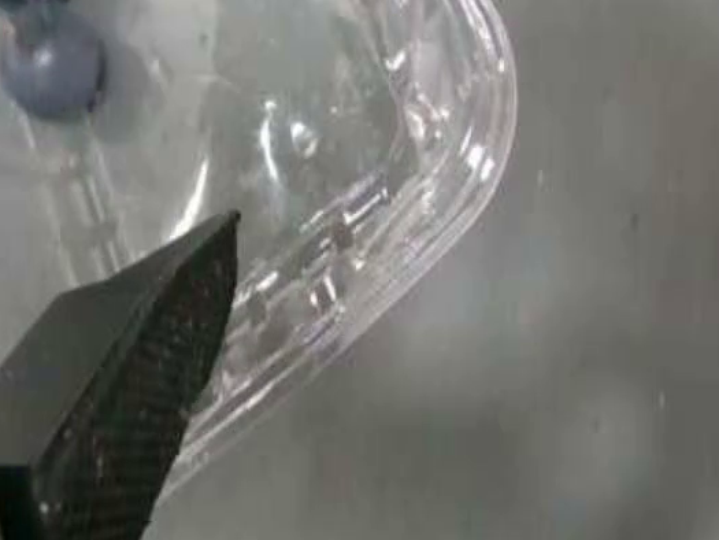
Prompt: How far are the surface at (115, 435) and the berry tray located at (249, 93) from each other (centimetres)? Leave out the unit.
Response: 8.4

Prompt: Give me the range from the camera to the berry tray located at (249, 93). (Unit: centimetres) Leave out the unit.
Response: 15.6

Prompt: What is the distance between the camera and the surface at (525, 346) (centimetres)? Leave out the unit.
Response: 13.8

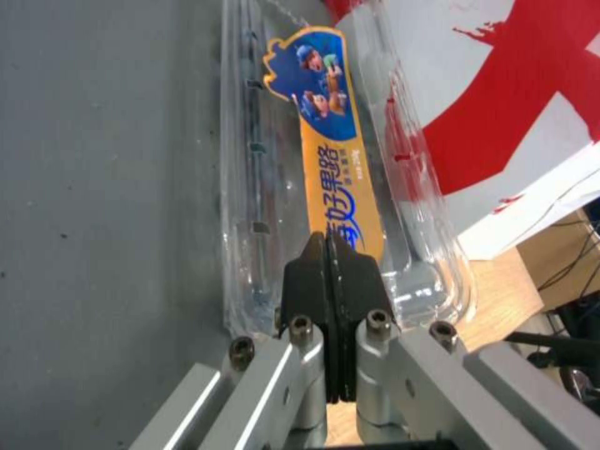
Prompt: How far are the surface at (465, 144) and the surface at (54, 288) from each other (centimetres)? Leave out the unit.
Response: 25.0

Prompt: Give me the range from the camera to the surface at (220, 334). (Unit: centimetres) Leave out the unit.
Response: 12.6

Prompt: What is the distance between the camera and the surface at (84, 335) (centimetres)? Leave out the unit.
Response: 9.6

